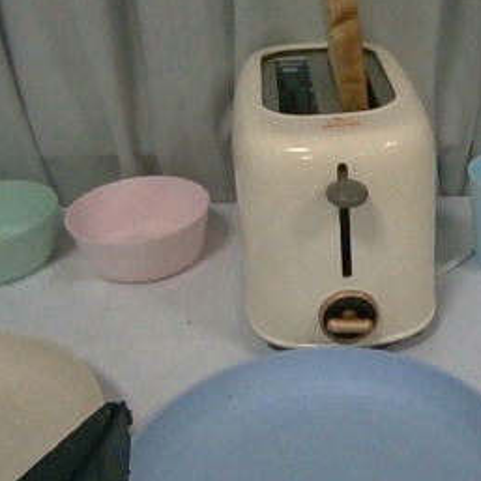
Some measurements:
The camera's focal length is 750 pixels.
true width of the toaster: 125 millimeters
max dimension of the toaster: 188 millimeters
